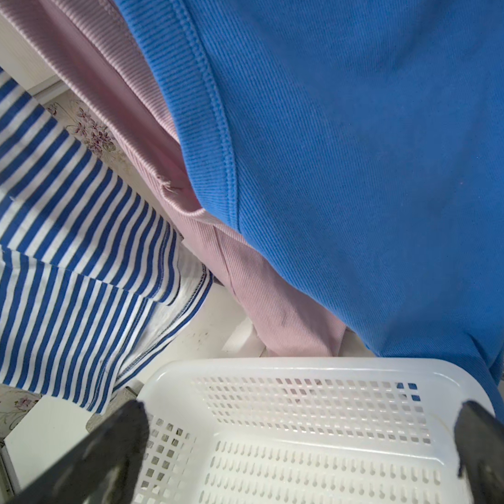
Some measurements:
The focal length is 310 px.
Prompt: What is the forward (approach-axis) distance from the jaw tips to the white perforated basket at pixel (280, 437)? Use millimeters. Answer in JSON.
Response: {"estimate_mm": 160}

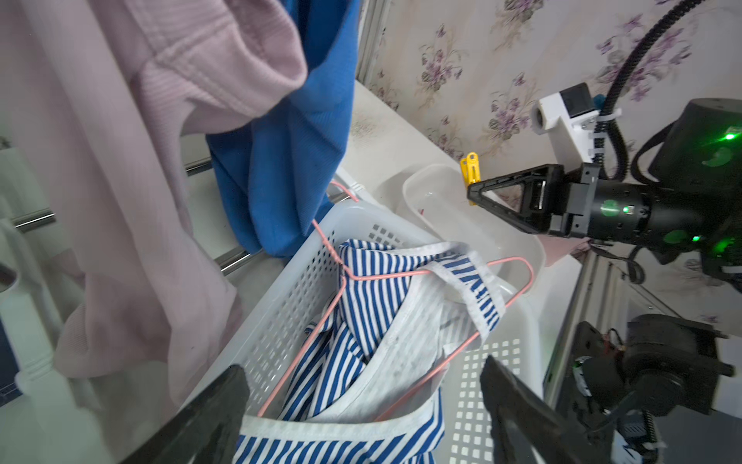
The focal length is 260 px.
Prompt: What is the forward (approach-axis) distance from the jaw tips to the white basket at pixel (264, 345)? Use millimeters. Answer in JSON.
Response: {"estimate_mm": 102}

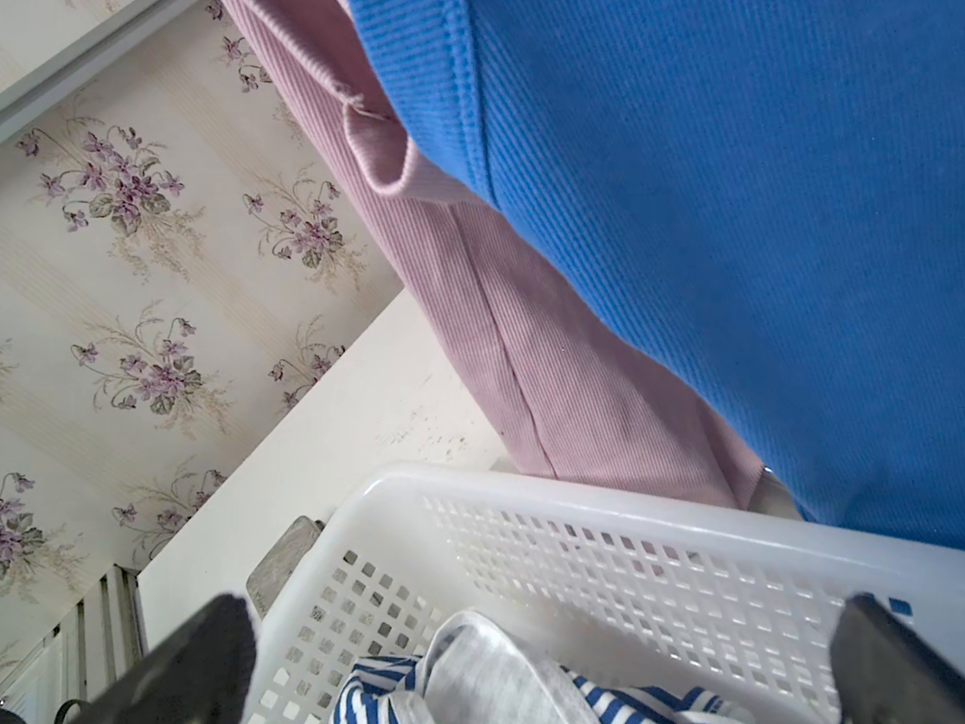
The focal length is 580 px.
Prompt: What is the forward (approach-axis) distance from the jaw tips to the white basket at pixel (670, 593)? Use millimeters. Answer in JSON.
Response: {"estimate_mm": 116}

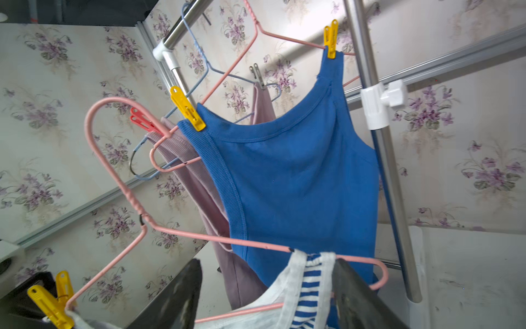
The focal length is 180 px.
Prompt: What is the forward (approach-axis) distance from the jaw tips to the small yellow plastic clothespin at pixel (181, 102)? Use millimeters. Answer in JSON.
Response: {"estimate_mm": 175}

